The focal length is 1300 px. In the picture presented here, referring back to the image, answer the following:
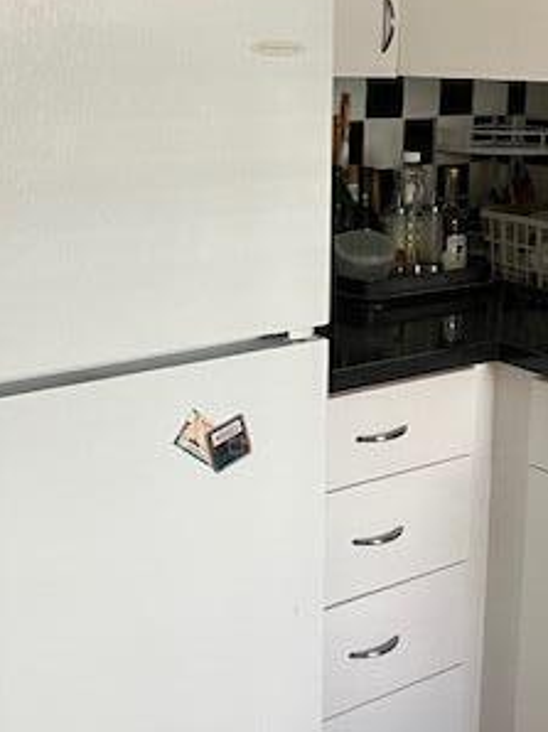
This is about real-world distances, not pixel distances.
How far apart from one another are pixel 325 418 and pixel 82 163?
58cm

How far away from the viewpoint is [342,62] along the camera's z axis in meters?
2.19

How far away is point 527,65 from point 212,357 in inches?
37.4

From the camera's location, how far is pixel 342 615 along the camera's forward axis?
213cm

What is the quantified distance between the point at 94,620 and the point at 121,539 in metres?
0.10

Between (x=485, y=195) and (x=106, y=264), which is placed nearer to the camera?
(x=106, y=264)

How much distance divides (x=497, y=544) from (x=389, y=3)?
96 centimetres

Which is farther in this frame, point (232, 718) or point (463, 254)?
point (463, 254)

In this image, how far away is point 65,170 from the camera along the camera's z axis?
1.47m

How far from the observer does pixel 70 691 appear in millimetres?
1626

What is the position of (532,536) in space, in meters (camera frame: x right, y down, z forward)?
(0.43, 0.28, 2.20)

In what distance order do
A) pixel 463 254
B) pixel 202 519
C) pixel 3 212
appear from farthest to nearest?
pixel 463 254 → pixel 202 519 → pixel 3 212

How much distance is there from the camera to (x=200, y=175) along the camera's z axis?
1.58 meters

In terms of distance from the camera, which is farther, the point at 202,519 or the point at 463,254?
the point at 463,254

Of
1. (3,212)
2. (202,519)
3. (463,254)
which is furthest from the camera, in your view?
(463,254)

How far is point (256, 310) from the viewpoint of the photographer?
168 cm

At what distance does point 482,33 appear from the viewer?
2245mm

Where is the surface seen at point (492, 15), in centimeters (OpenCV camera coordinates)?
(39, -62, 223)

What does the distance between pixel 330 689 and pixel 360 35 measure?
42.7 inches

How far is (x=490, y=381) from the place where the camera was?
87.1 inches

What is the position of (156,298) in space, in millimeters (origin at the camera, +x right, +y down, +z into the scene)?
(-141, -82, 1577)

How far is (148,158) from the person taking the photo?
5.02 ft

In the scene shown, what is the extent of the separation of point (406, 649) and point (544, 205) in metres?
0.98
